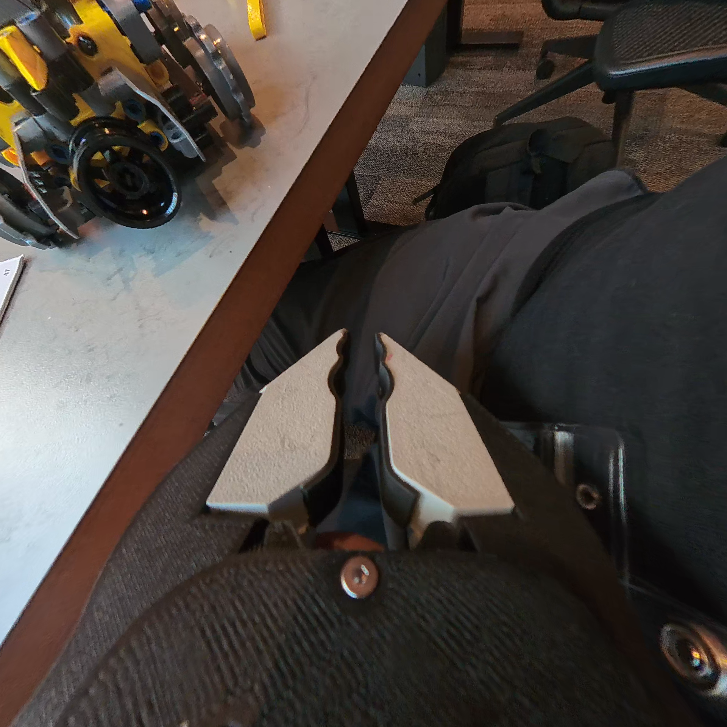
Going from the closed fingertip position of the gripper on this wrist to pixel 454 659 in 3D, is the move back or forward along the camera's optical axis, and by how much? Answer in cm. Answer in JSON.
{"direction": "back", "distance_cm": 11.1}

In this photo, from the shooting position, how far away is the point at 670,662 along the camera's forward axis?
6.9 cm

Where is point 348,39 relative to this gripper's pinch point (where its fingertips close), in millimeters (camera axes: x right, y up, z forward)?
(-9, 173, 24)

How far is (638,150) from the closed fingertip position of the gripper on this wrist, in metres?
1.305

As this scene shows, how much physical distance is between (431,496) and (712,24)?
0.316 m

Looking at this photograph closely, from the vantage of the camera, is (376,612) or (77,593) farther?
(77,593)

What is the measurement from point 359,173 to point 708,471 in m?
1.287

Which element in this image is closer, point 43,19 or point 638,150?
point 43,19

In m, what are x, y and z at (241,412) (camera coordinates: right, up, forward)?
(-0.035, -0.014, 0.087)

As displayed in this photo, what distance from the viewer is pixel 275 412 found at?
8.7 cm

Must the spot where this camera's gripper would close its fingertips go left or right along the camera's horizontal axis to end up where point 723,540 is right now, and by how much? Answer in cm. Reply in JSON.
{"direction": "right", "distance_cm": 7.9}

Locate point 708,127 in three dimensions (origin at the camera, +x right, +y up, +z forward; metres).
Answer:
(1.032, 0.705, 0.913)

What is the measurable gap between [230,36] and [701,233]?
0.943 ft

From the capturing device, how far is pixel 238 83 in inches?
5.45

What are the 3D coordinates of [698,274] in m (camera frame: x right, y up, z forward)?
(0.099, 0.026, 0.090)

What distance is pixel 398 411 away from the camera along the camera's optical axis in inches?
3.46

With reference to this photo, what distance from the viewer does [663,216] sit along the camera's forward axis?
0.110 metres

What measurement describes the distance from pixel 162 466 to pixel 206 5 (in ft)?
1.107

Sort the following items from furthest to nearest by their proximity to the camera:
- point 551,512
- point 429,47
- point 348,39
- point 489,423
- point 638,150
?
point 429,47
point 638,150
point 348,39
point 489,423
point 551,512

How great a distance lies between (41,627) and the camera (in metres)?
0.094

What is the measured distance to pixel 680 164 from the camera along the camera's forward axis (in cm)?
88.6

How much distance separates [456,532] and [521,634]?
1.9 centimetres

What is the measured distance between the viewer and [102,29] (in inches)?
4.11

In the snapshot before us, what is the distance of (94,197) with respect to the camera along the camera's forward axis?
108 mm

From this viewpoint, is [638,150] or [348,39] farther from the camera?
[638,150]

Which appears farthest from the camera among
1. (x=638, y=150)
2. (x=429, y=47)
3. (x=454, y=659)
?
(x=429, y=47)
